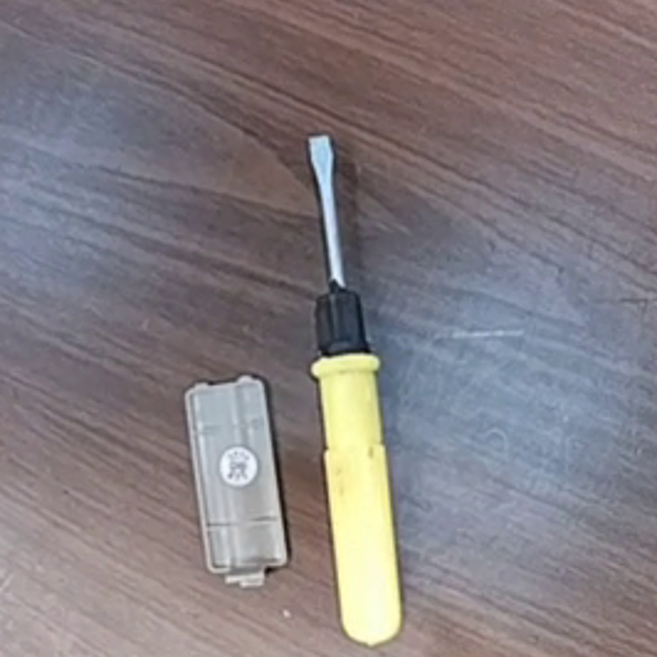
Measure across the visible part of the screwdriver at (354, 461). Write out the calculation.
Physical size ≈ 14.9 cm
Edges: (324, 136), (371, 645)
Apparent size = sqrt((371 - 324)^2 + (645 - 136)^2) = 511 px
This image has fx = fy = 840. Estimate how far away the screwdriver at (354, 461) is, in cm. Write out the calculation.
Depth = focal length * physical size / apparent size = 840 * 14.9 / 511 = 24.5 cm
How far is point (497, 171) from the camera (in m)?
0.251
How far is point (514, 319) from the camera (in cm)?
24.3
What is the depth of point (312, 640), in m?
0.236
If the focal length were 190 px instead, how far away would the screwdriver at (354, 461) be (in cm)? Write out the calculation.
Depth = focal length * physical size / apparent size = 190 * 14.9 / 511 = 5.5 cm
